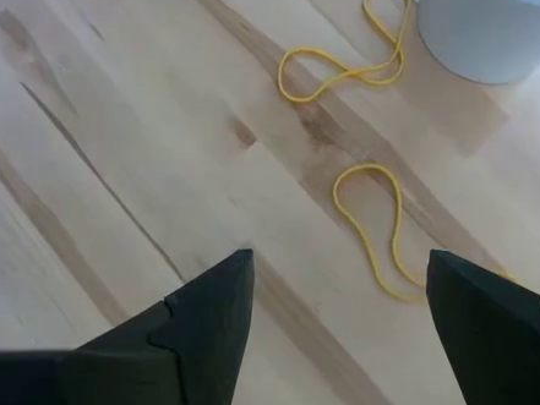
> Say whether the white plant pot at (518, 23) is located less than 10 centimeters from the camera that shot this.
No
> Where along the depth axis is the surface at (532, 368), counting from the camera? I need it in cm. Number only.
6.1
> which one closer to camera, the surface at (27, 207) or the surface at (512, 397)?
surface at (512, 397)
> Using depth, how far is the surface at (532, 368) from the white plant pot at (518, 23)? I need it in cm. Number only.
18.9
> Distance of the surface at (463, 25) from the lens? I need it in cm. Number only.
21.1
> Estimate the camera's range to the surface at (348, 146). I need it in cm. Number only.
24.1
